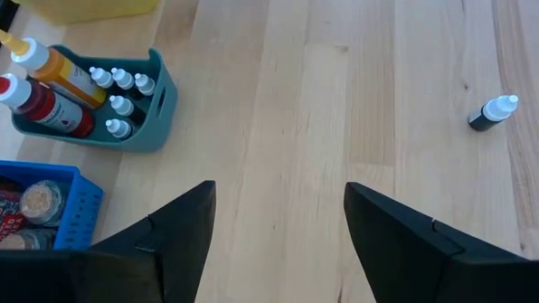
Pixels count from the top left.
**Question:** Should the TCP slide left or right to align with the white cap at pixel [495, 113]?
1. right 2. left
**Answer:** 1

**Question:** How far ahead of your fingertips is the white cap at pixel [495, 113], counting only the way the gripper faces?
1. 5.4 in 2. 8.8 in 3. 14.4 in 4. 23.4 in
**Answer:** 1

